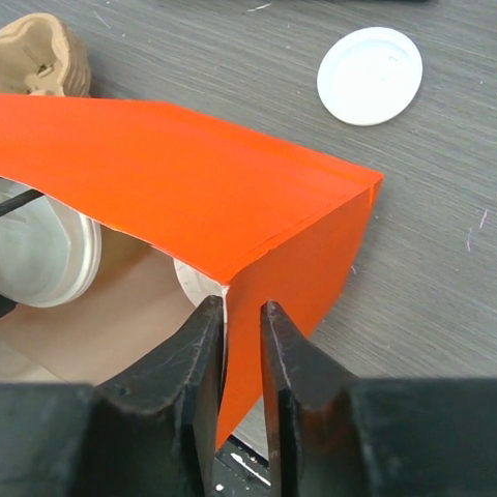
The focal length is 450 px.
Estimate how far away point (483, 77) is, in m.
0.395
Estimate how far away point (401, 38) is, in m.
0.391
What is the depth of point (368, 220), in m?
0.394
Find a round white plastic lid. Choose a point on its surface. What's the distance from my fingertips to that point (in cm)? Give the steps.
Where the fingertips would meet: at (240, 308), depth ≈ 14.9 cm
Round white plastic lid: at (369, 80), depth ≈ 40.5 cm
Ahead = object depth - fingertip depth = 40.5 - 14.9 = 25.6 cm
Right of the fingertips ≈ 11.2 cm
Down from the fingertips ≈ -17.6 cm
Distance = √(ahead² + right² + down²) = √(25.6² + 11.2² + (-17.6)²) = 33.0 cm
